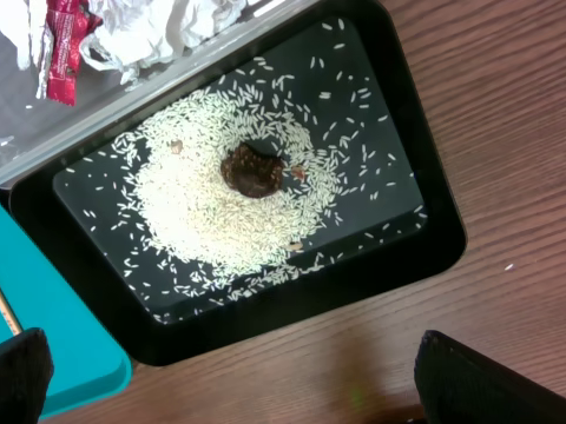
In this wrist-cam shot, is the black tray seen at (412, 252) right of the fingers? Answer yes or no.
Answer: yes
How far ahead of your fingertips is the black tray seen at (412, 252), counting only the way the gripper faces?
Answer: Approx. 6.8 inches.
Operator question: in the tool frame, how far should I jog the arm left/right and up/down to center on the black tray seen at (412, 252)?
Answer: Right by 5.2 inches / down by 2.9 inches.
